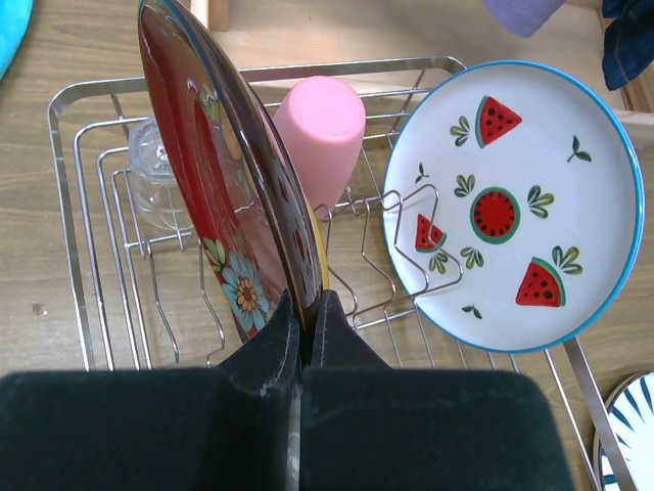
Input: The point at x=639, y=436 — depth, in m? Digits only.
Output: 0.402
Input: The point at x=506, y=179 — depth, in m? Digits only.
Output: 0.284
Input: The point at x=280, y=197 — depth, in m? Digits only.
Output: 0.108
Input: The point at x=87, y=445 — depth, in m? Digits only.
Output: 0.031
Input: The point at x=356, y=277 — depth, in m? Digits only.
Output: 0.376
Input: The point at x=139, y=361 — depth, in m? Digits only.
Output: 0.311
